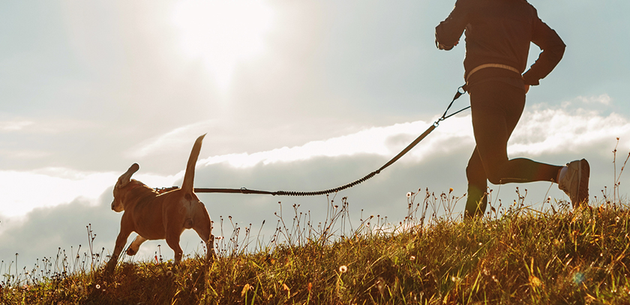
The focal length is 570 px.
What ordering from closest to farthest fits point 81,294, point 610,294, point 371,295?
point 610,294 < point 371,295 < point 81,294

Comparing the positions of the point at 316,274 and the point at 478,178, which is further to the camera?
the point at 478,178

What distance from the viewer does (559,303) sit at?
10.9ft

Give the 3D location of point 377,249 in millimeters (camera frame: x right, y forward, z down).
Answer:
(527, 4815, 815)

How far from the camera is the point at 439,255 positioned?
446cm

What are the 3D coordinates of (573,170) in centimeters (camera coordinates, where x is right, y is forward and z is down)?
(240, 529, 17)

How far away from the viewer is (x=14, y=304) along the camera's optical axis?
5145 millimetres

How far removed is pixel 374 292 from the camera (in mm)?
3980

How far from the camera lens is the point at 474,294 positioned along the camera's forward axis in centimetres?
371

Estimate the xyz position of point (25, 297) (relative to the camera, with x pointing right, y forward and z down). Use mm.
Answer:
(-2709, 5427, 1351)

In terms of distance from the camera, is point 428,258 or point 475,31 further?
point 475,31

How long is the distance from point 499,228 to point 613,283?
1.54 m

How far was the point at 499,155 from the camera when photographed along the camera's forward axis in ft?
17.8

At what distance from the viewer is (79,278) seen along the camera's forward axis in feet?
18.7

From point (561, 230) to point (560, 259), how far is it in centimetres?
60

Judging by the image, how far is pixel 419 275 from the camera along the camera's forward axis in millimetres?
4094

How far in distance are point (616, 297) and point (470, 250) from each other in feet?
4.71

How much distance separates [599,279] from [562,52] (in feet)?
9.93

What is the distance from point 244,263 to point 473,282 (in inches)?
78.2

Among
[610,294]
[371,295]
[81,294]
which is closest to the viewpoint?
[610,294]

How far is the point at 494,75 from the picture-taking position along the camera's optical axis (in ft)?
17.7

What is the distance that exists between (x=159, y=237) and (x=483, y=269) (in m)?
3.22
